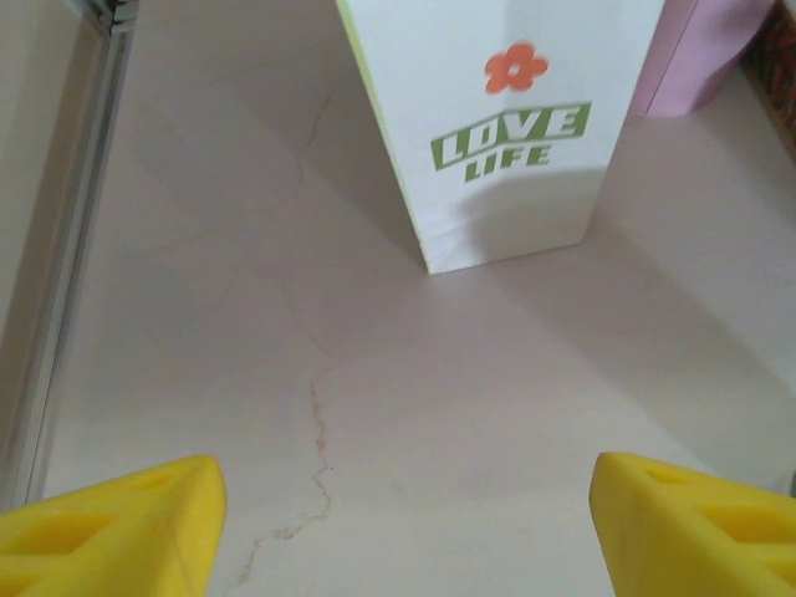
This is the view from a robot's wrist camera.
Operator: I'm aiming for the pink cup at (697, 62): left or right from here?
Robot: right
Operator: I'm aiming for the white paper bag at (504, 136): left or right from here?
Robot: right
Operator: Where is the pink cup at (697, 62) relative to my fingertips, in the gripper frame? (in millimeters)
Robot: 192 right / 74 up / 285 forward
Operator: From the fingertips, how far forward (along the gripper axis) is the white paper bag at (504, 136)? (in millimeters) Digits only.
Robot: 175
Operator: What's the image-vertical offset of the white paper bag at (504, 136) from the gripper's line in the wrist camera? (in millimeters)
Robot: 41 up
